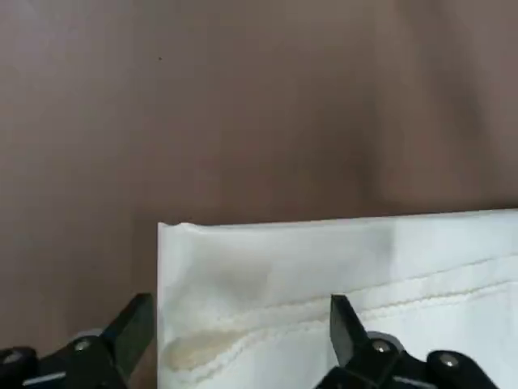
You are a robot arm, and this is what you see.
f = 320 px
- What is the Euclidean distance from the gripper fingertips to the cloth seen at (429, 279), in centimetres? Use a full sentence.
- The straight-line distance between the gripper tips and the cloth seen at (429, 279) is 13.7 cm.
